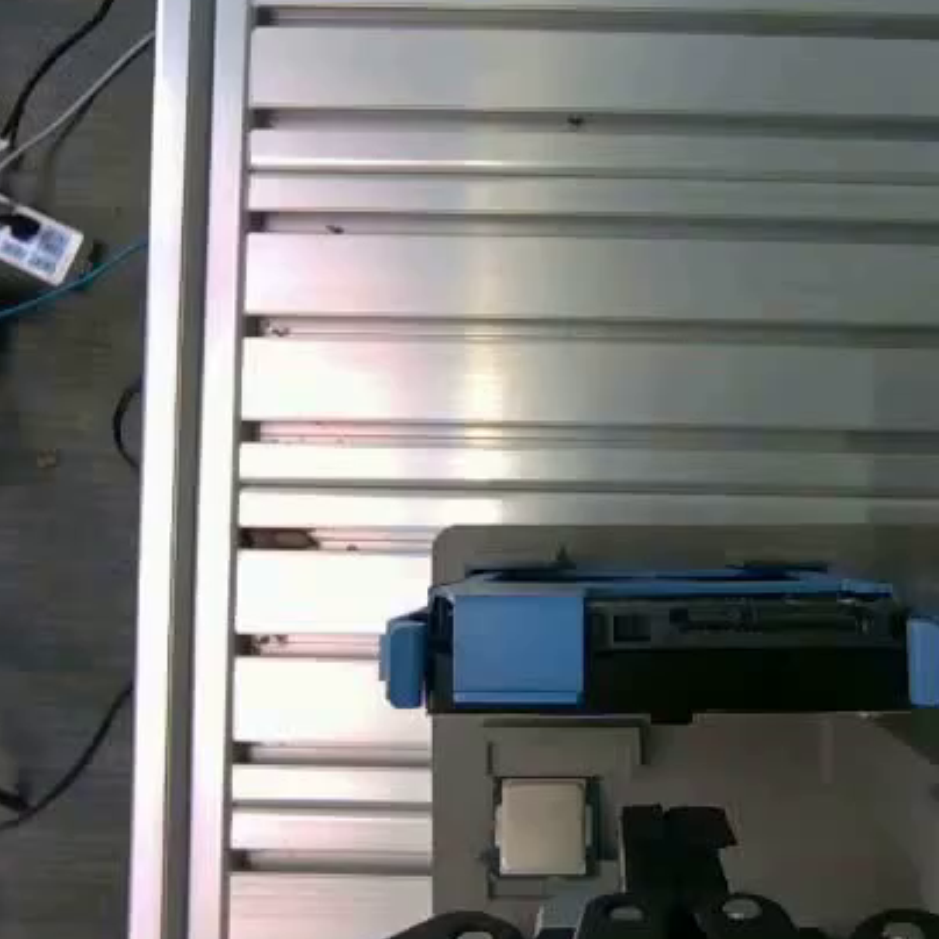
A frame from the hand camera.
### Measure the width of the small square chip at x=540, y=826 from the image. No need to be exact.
The small square chip at x=540, y=826: about 3 cm.

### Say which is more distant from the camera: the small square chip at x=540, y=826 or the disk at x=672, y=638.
The small square chip is farther.

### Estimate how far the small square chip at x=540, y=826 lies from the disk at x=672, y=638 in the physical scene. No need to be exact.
Close to 16 cm.

